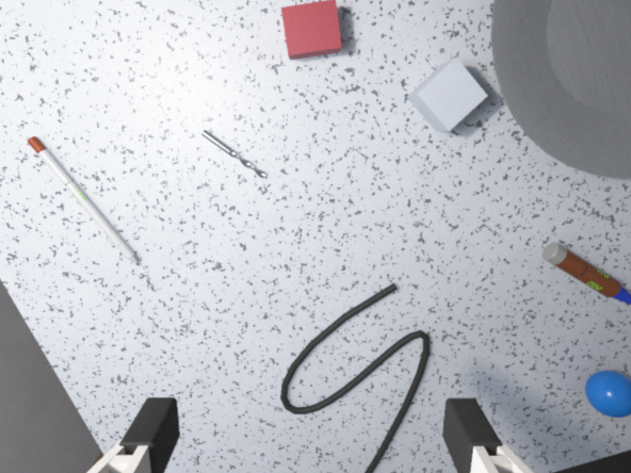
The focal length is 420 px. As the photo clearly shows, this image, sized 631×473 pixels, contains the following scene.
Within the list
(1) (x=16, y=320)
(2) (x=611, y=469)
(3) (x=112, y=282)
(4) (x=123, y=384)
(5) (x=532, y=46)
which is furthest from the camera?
(2) (x=611, y=469)

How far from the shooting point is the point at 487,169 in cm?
34.3

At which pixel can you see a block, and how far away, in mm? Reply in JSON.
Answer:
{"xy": [311, 29], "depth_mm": 294}

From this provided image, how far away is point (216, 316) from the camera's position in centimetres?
37.6

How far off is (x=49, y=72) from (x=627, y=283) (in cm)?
51.3

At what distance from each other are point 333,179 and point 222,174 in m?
0.091

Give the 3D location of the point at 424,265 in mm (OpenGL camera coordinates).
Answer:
(95, -26, -364)

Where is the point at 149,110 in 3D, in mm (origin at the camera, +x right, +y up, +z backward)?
(-131, 100, -330)

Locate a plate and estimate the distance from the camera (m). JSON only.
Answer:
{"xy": [581, 67], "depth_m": 0.319}

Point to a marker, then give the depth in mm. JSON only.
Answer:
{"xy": [587, 274], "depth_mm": 349}

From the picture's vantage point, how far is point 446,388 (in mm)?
396

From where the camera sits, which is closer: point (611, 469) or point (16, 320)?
point (16, 320)

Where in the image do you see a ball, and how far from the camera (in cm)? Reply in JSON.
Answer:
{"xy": [612, 393], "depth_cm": 35.9}

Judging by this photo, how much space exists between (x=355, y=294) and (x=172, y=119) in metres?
0.212

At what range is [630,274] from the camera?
0.367m

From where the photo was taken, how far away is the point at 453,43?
0.318m

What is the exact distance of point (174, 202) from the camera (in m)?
0.349

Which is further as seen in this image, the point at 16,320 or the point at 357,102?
the point at 16,320

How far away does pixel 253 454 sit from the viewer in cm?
41.4

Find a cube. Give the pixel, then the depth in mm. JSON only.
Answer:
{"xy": [447, 95], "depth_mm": 294}

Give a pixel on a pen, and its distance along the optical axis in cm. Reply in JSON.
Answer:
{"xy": [82, 198], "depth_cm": 34.0}

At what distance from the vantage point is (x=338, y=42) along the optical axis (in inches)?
11.67

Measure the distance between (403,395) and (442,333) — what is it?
7.2cm
